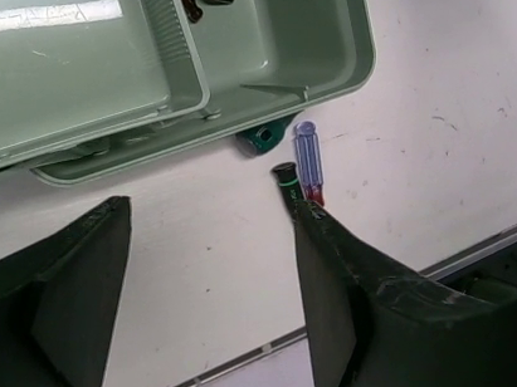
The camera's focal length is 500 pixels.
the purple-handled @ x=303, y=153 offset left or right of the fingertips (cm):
6.7 to the right
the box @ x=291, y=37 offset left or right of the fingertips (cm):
5.1 to the right
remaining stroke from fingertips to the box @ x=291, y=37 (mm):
221
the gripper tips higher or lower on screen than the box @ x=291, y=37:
lower
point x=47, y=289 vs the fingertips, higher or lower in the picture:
lower
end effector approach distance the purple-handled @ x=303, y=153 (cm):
18.0
